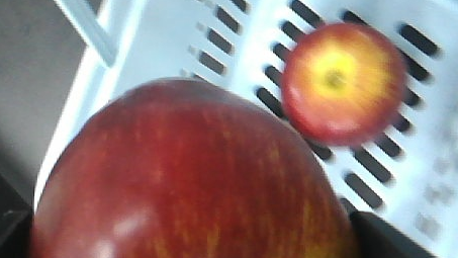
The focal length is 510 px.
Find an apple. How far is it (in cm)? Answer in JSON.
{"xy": [194, 256], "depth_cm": 8.7}
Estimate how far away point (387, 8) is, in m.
0.353
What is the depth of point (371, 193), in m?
0.349
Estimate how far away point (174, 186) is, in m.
0.092
